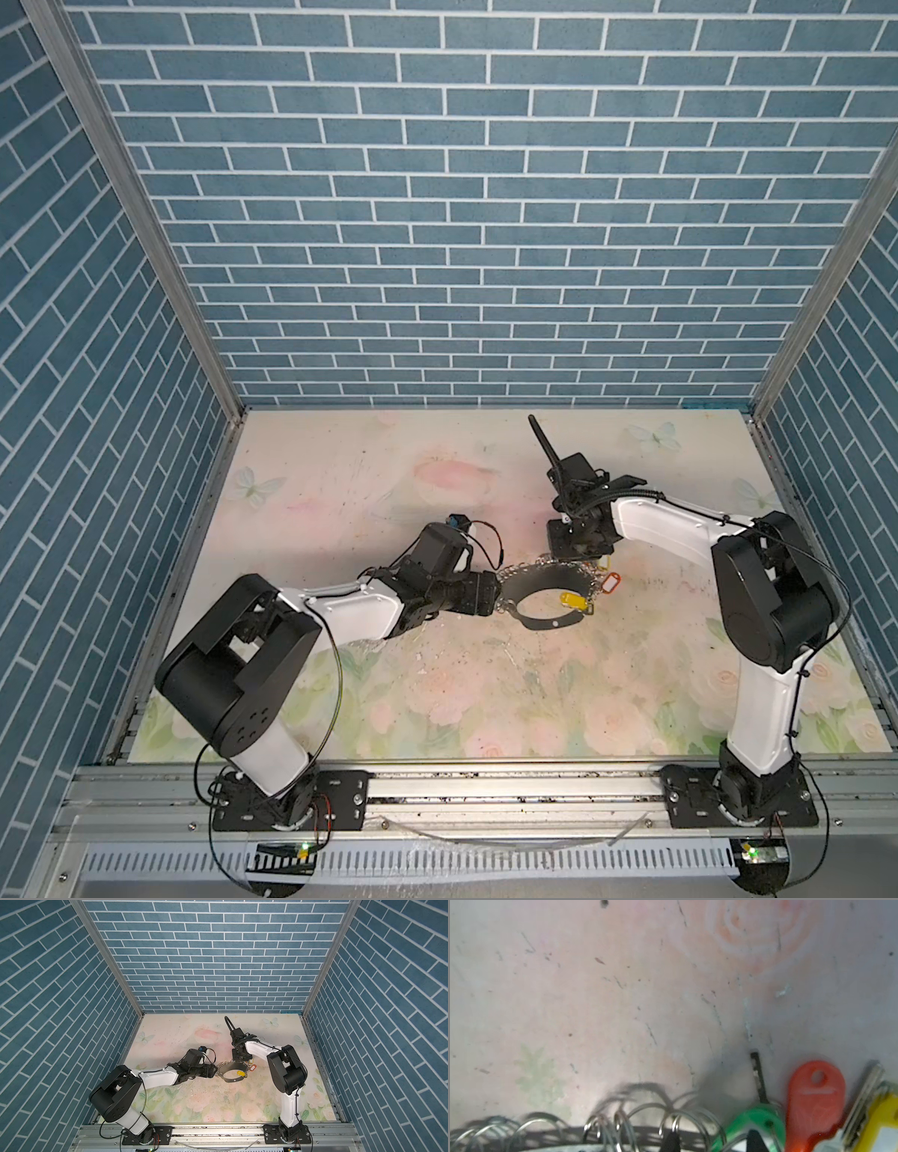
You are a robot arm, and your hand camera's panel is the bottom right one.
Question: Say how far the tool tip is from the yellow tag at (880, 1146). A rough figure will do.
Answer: 7 centimeters.

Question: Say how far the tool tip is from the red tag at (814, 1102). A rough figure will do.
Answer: 5 centimeters.

